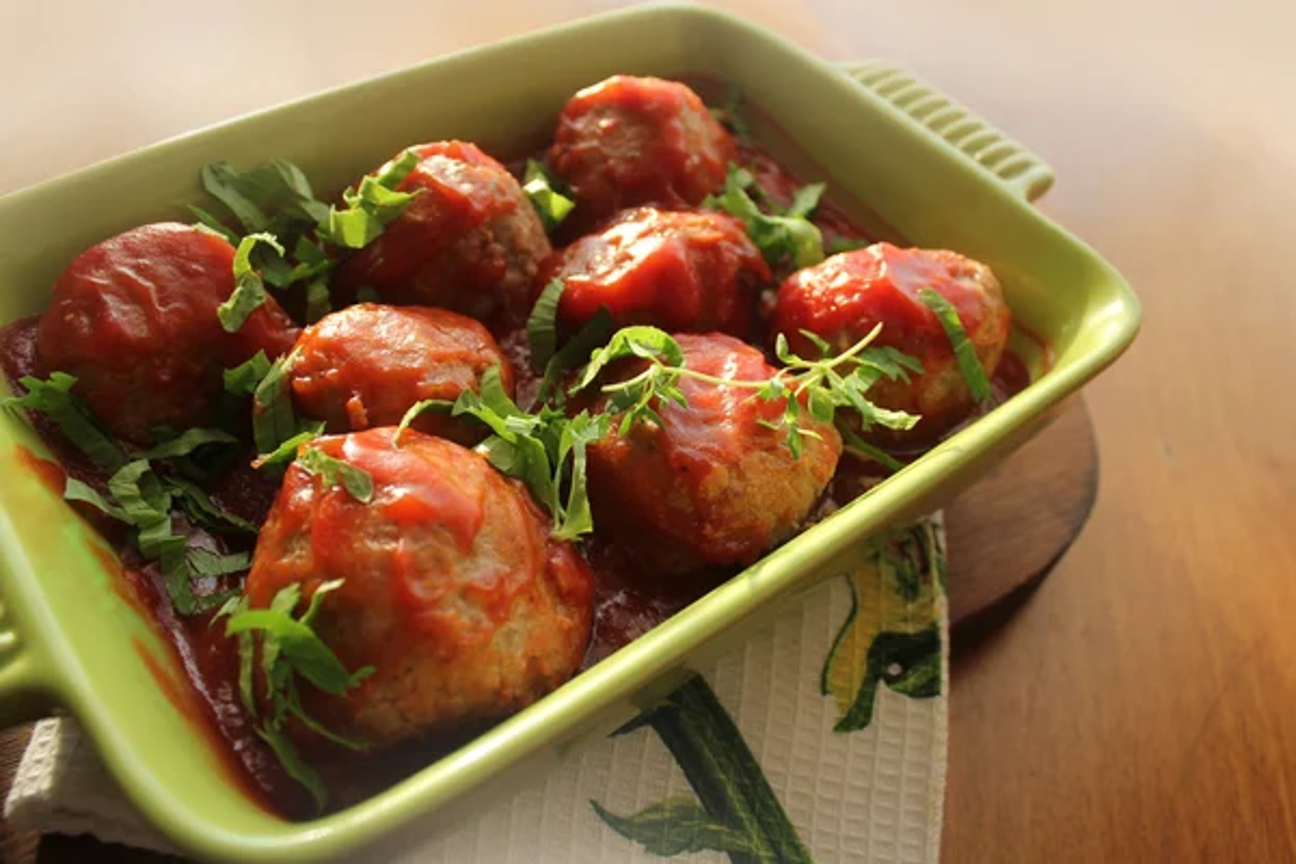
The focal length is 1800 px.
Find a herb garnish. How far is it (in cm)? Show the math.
Location: (780, 385)
Opposite edges: (582, 376), (919, 368)
Size in the image = sqrt((919 - 582)^2 + (376 - 368)^2) = 337 px
Real size ≈ 5.5 cm
Depth = focal length * real size / size in the image = 1800 * 5.5 / 337 = 29.4 cm
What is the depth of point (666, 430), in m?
0.282
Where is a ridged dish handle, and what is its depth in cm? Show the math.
Location: (957, 128)
Opposite edges: (852, 63), (1048, 189)
Size in the image = sqrt((1048 - 852)^2 + (189 - 63)^2) = 233 px
Real size ≈ 4.7 cm
Depth = focal length * real size / size in the image = 1800 * 4.7 / 233 = 36.3 cm
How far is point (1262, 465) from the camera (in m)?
0.389
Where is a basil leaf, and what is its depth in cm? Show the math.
Location: (264, 195)
Opposite edges: (201, 178), (327, 214)
Size in the image = sqrt((327 - 201)^2 + (214 - 178)^2) = 131 px
Real size ≈ 2.4 cm
Depth = focal length * real size / size in the image = 1800 * 2.4 / 131 = 33.0 cm
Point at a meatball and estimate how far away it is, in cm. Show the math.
Location: (428, 584)
Opposite edges: (286, 480), (558, 683)
Size in the image = sqrt((558 - 286)^2 + (683 - 480)^2) = 339 px
Real size ≈ 4.9 cm
Depth = focal length * real size / size in the image = 1800 * 4.9 / 339 = 26.0 cm
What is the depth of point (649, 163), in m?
0.340
